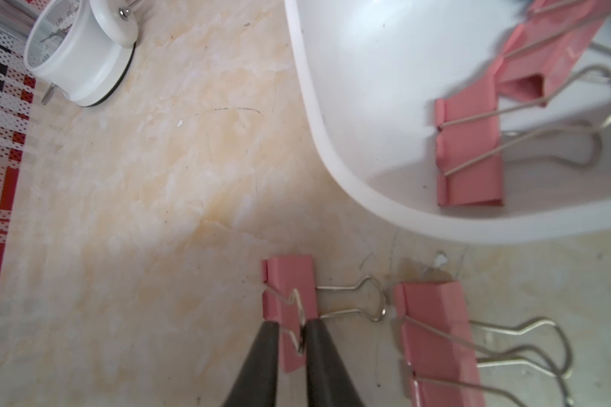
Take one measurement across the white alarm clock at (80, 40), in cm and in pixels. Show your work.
True size: about 12.2 cm
Endpoints: (30, 32), (134, 49)
Size in pixels = sqrt((134 - 30)^2 + (49 - 32)^2) = 105 px
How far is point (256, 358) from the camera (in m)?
0.075
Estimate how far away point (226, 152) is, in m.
0.194
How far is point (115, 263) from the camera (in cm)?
22.5
